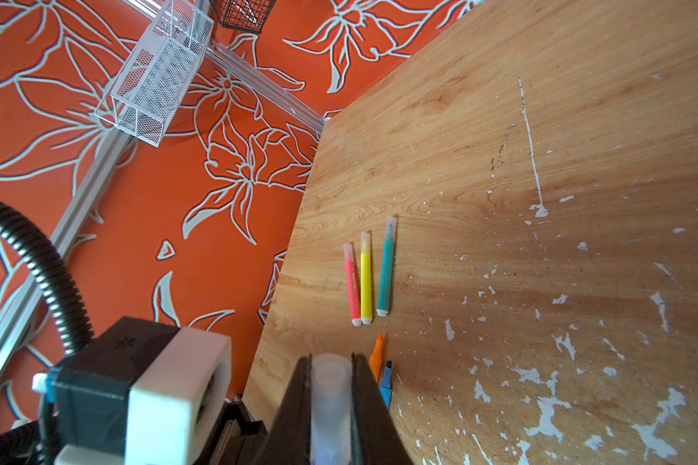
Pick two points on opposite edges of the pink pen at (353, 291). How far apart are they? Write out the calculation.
Real size ~ 13.5 cm
Opposite edges: (348, 243), (357, 326)
Apparent size = sqrt((357 - 348)**2 + (326 - 243)**2) = 83 px
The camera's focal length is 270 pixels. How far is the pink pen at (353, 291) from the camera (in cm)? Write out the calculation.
Depth = focal length * real size / apparent size = 270 * 13.5 / 83 = 43.9 cm
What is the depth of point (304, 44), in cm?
65.1
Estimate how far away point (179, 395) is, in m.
0.085
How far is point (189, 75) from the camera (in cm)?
59.6
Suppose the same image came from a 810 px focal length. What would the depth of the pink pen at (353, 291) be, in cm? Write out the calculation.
Depth = focal length * real size / apparent size = 810 * 13.5 / 83 = 131.7 cm
